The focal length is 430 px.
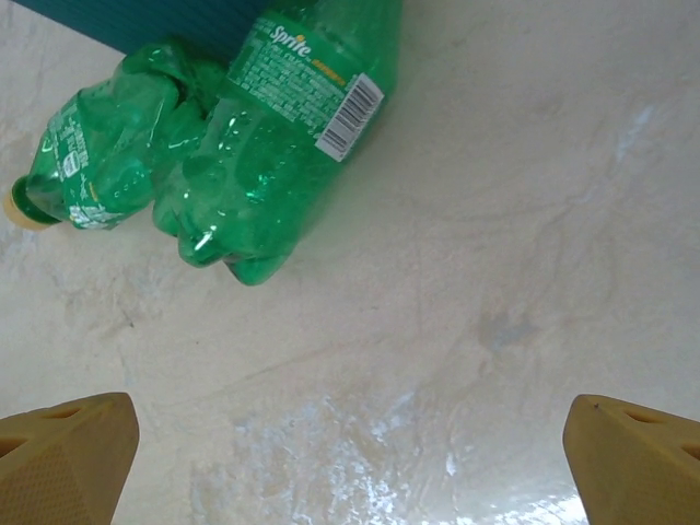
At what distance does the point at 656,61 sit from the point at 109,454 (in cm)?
21.3

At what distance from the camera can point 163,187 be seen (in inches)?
7.17

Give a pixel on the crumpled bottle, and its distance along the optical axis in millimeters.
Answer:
(96, 164), 213 millimeters

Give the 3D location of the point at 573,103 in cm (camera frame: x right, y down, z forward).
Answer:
(9.0, -6.3, 17.1)

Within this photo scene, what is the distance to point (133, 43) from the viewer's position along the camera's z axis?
206 mm

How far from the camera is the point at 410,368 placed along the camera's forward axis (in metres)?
0.191

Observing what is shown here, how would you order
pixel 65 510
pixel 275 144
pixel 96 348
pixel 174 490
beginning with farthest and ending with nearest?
pixel 96 348 → pixel 174 490 → pixel 275 144 → pixel 65 510

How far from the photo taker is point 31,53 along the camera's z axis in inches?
11.67

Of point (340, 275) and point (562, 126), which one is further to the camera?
point (340, 275)

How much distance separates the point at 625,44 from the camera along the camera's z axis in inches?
6.50

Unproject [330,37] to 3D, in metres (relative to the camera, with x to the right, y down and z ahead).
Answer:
(-0.006, -0.076, 0.147)

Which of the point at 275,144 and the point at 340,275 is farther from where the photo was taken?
the point at 340,275

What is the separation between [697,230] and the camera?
0.507ft

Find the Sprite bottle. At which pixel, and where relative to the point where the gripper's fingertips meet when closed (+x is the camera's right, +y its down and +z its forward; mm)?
[275,143], offset (-27, -76, 63)

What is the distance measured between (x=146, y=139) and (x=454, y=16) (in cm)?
14.9

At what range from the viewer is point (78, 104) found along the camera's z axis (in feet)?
0.723

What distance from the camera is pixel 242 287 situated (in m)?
0.225

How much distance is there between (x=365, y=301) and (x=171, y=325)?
0.117m

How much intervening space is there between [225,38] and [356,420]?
0.631 ft
